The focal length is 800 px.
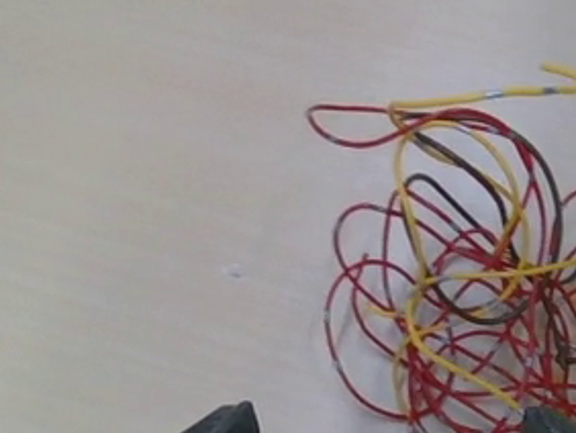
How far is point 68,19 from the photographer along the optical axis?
311 mm

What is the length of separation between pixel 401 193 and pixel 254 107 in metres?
0.06

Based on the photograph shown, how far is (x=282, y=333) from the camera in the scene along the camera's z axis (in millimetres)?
252

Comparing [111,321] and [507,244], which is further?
[111,321]

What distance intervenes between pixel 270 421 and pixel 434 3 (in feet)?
0.51

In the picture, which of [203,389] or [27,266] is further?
[27,266]

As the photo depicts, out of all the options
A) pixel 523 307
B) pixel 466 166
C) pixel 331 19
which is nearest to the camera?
pixel 523 307

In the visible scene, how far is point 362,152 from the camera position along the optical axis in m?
0.27

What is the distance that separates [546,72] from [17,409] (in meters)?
0.20

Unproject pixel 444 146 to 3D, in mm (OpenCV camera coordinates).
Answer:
(52, -23, 265)

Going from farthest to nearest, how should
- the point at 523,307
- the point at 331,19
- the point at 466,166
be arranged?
1. the point at 331,19
2. the point at 466,166
3. the point at 523,307

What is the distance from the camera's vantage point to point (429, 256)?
0.25 m

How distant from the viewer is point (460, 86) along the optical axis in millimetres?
272

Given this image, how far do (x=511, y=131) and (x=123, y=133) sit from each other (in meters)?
0.13

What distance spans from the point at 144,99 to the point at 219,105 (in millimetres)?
27

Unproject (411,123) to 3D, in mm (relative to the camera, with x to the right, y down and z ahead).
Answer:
(41, -30, 268)

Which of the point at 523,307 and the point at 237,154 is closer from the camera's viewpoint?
the point at 523,307

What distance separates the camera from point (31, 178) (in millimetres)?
289

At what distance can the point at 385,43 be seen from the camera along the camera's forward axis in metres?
0.28

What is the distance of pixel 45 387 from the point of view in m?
0.26

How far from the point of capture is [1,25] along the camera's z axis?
31.5 cm

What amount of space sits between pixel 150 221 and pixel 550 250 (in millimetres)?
131

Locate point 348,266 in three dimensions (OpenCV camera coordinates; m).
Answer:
(0.020, 0.016, 0.256)
